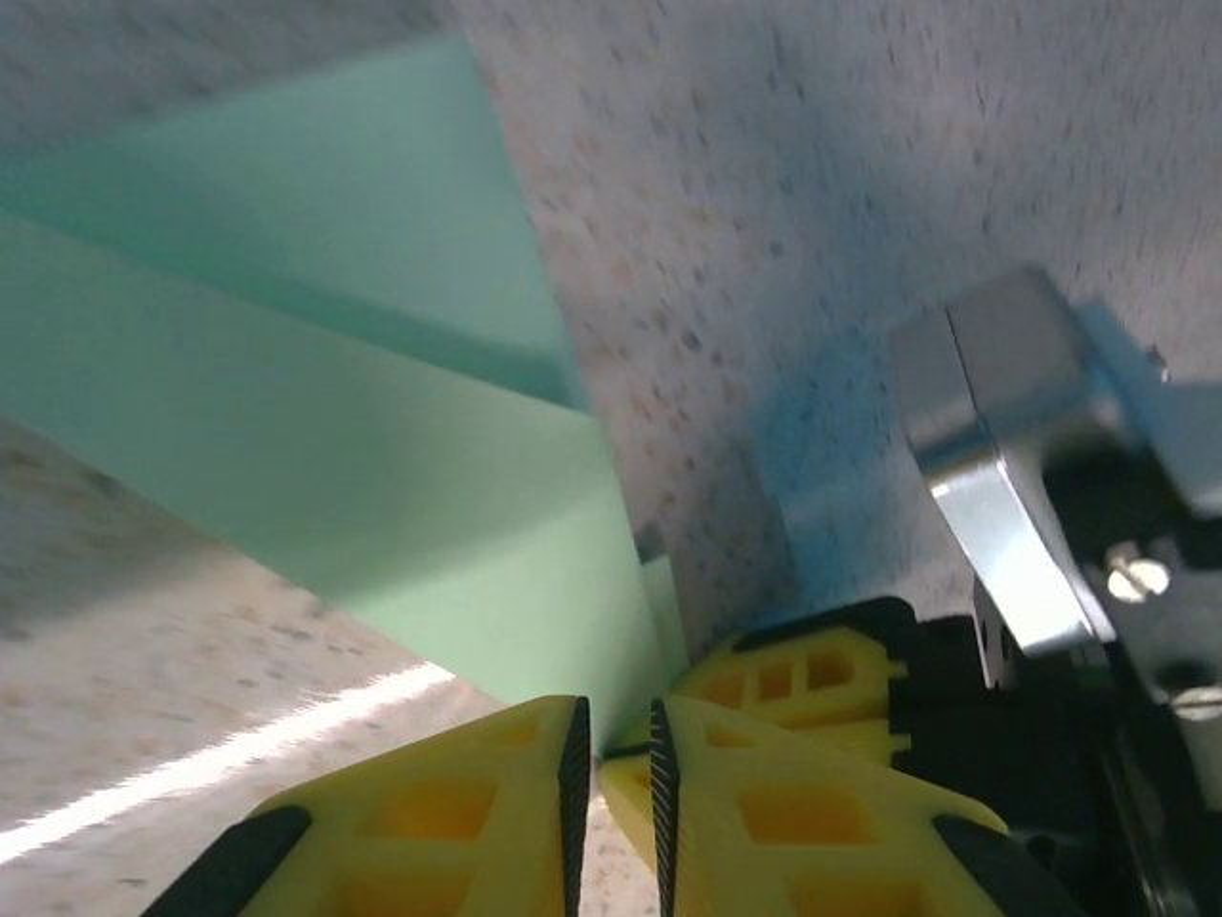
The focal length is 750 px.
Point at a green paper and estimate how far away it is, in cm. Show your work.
Pixel: (346, 199)
Endpoints: (284, 310), (372, 58)
Size in pixels = sqrt((372 - 284)^2 + (310 - 58)^2) = 267 px
Real size: about 3.8 cm
Depth = focal length * real size / size in pixels = 750 * 3.8 / 267 = 10.7 cm
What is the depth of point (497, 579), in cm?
13.4
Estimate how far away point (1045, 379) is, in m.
0.084
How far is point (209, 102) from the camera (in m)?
0.095
